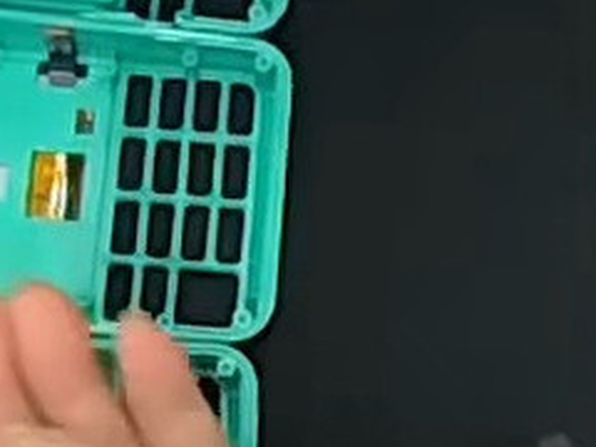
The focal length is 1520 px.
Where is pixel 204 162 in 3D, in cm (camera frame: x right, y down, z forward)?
(-2.3, -1.5, 37.2)

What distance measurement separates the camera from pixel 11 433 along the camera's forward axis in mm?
291

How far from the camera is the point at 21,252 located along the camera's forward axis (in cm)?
36.1

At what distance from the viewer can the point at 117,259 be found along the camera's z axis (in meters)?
0.363

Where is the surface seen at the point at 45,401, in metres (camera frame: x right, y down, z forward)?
(-0.049, 0.035, 0.295)

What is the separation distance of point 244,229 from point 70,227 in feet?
0.136

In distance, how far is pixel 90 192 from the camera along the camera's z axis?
36.7 centimetres

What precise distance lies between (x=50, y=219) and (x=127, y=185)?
0.020 metres

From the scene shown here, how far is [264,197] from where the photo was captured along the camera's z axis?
14.36 inches

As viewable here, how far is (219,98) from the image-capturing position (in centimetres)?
37.6

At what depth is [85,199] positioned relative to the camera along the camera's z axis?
367 mm

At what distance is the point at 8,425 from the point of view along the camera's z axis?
292mm

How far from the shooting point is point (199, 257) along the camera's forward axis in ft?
1.199

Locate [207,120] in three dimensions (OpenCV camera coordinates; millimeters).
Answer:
(-22, -25, 374)
